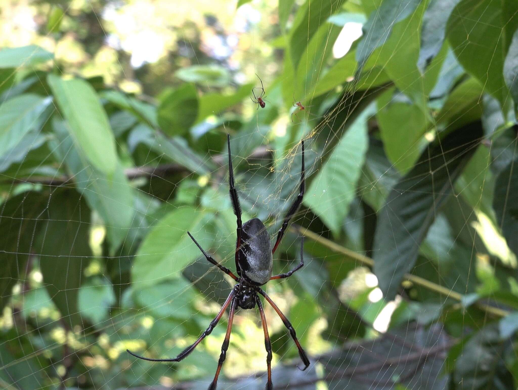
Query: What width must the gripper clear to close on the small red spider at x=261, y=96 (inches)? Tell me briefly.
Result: Just about 0.3 inches.
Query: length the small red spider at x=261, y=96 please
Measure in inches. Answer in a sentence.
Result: I'd guess 0.7 inches.
